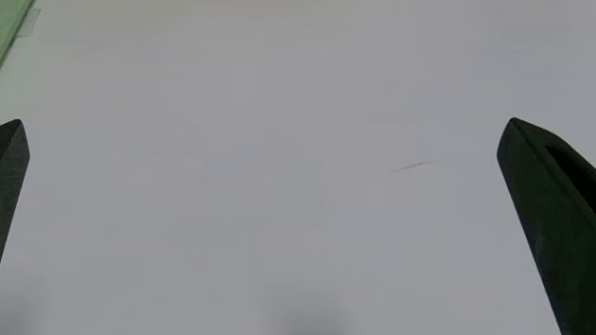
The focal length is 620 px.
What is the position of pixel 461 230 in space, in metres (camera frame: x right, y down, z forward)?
(0.063, 0.025, 0.252)

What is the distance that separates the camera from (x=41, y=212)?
0.742 ft

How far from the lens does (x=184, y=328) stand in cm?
20.0

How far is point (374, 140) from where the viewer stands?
11.25 inches

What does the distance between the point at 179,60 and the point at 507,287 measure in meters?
0.186

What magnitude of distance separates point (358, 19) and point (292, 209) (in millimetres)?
160

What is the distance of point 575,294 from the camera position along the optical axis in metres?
0.097

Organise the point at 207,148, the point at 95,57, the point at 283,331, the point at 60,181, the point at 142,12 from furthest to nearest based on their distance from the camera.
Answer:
1. the point at 142,12
2. the point at 95,57
3. the point at 207,148
4. the point at 60,181
5. the point at 283,331

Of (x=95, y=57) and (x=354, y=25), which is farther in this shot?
(x=354, y=25)

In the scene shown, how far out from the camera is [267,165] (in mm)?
264

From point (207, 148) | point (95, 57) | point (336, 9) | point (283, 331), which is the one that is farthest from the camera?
point (336, 9)

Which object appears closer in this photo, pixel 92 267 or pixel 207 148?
pixel 92 267

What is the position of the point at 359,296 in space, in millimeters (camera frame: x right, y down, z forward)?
(21, 45, 222)

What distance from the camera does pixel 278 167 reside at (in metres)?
0.264

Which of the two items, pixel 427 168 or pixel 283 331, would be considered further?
pixel 427 168

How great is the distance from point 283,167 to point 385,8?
15.9 centimetres

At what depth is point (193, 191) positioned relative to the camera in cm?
24.7

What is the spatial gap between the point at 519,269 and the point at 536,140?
0.461 ft

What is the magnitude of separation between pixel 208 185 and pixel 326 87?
0.301 feet

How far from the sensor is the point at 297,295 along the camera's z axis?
0.713ft

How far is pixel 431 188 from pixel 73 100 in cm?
16.6

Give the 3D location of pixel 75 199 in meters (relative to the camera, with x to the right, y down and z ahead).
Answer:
(-0.088, 0.013, 0.234)

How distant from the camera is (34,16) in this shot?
12.90 inches
